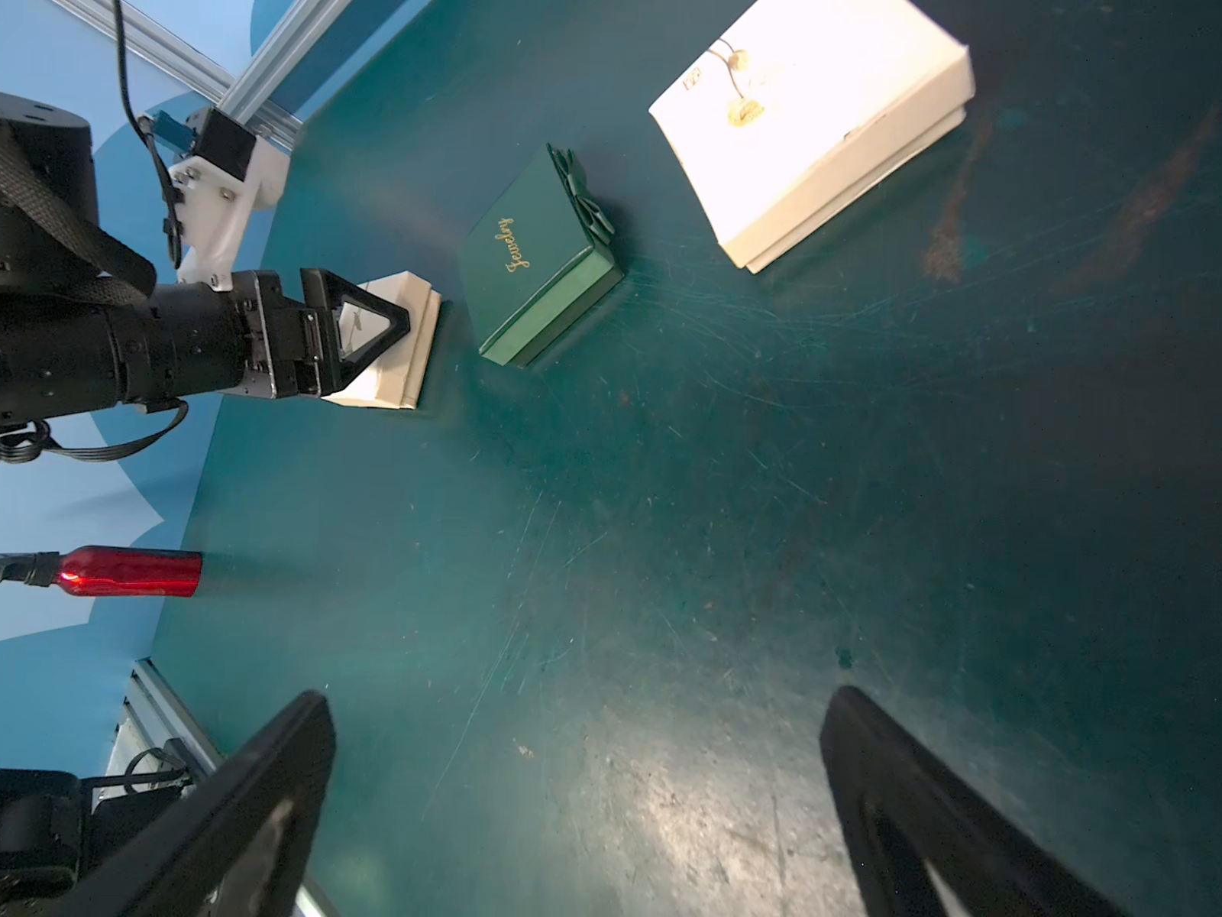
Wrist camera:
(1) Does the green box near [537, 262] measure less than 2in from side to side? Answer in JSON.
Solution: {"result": false}
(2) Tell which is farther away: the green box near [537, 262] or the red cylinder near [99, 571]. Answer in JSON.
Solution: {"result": "red cylinder"}
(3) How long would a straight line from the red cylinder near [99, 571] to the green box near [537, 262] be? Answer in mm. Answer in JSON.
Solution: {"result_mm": 560}
